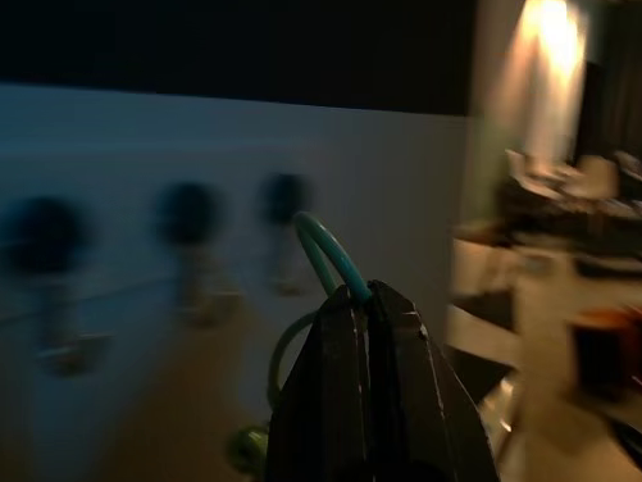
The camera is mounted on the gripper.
Prompt: I want to know how far point (574, 331) is from the camera.
a: 312 mm
b: 71 mm
c: 652 mm
d: 149 mm
Response: c

Prompt: As seen in the photo, which lies farther from the camera: point (192, 276) or point (436, 427)?
a: point (436, 427)
b: point (192, 276)
Response: b

Prompt: What's the depth of point (48, 142) in this frame?
a: 285 mm
b: 609 mm
c: 133 mm
Response: c

Prompt: Which is farther from the spot the photo was taken from, point (527, 295) or point (310, 113)?
a: point (527, 295)
b: point (310, 113)
Response: a

Prompt: What's the distance to point (528, 353) from the camera position?
a: 186 mm
b: 379 mm
c: 771 mm
Response: c

Prompt: Quick check: how far is point (436, 427) from point (192, 276)?
a: 166 mm
b: 118 mm
c: 235 mm
Response: b

Prompt: Q: distance between point (527, 295) and point (574, 331)?
a: 2688 mm
b: 327 mm
c: 660 mm
d: 1332 mm
Response: b

Prompt: How long would a straight line from point (48, 142) to point (528, 353) be?
a: 1327 mm
b: 766 mm
c: 2298 mm
d: 442 mm
Response: b

